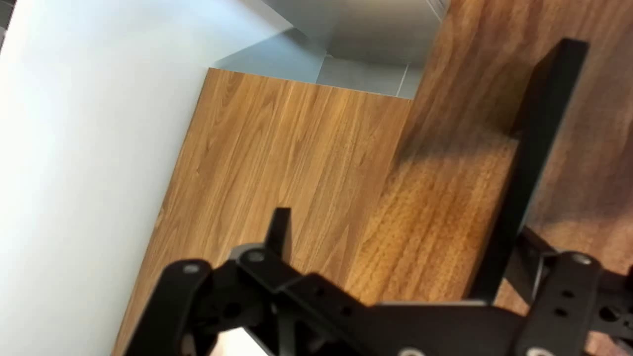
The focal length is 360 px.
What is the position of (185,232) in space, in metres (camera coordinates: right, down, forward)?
(-0.269, 0.107, 0.730)

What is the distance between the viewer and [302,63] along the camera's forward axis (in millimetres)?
997

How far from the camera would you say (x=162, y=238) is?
778 millimetres

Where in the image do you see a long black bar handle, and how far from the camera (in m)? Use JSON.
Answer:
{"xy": [536, 168], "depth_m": 0.137}

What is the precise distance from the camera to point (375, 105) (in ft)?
1.67

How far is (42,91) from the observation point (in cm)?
61.0

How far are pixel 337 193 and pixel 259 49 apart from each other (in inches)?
20.87

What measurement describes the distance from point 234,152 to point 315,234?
255 mm

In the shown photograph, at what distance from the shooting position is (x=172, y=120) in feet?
2.56

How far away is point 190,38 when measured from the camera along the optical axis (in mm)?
763

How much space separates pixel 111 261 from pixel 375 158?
2.023 feet

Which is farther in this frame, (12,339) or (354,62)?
(354,62)

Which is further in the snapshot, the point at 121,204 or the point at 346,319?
the point at 121,204

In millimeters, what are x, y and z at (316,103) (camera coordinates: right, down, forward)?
(-4, -122, 580)

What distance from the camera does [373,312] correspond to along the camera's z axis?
8.3 cm

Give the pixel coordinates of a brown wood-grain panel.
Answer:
(445, 217)

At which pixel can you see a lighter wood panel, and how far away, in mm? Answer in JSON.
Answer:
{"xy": [296, 162], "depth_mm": 579}

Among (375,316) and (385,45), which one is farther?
(385,45)

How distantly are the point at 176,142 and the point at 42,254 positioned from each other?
32.2 centimetres

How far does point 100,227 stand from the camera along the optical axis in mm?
732
